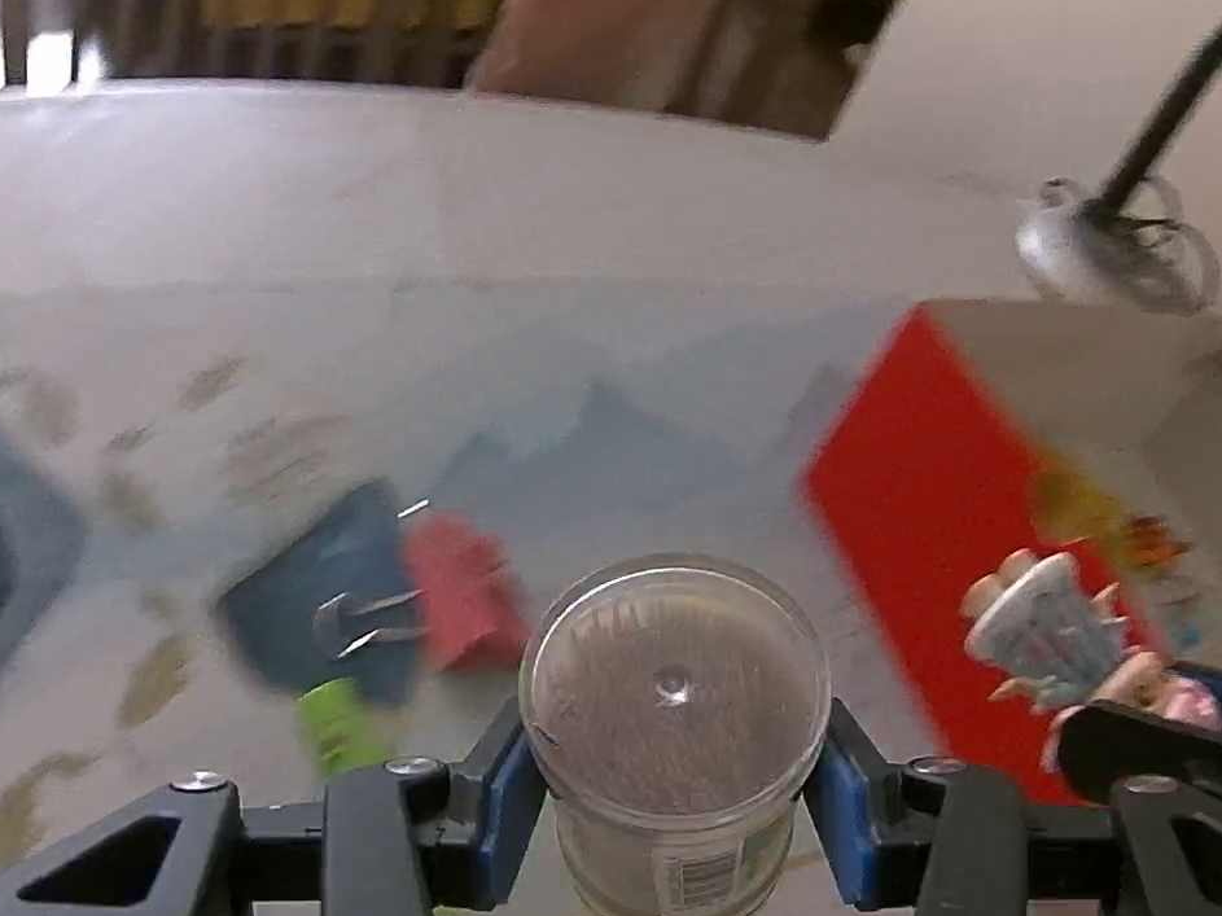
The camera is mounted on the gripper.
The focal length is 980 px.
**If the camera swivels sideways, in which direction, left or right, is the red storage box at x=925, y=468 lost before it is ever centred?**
left

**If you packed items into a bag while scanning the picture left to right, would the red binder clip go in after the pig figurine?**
no

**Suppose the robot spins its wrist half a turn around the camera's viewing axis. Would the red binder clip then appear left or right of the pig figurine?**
right

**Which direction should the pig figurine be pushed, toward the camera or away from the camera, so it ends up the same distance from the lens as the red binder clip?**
away from the camera

